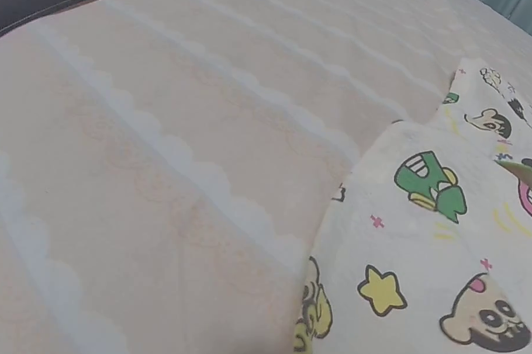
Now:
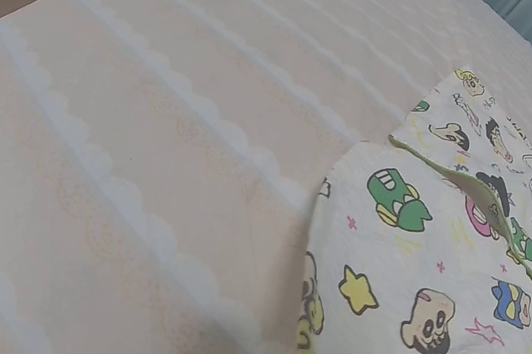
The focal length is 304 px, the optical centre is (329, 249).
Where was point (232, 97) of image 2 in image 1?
[180, 108]
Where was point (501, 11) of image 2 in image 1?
[503, 12]
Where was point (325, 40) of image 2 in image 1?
[304, 41]
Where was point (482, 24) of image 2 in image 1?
[485, 22]
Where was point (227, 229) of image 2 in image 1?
[149, 275]
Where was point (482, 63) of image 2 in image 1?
[492, 58]
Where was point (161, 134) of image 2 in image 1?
[87, 159]
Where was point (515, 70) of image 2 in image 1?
[527, 63]
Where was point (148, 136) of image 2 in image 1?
[72, 164]
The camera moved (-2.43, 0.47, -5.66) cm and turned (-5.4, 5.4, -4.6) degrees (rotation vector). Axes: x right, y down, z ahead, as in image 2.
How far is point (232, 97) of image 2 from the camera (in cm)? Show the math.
Same point in image 1: (180, 108)
Lens distortion: too large to triangulate
Depth ~ 19.5 cm
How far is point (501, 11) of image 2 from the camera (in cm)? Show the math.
Same point in image 1: (503, 12)
Lens distortion: too large to triangulate
Depth ~ 100.1 cm
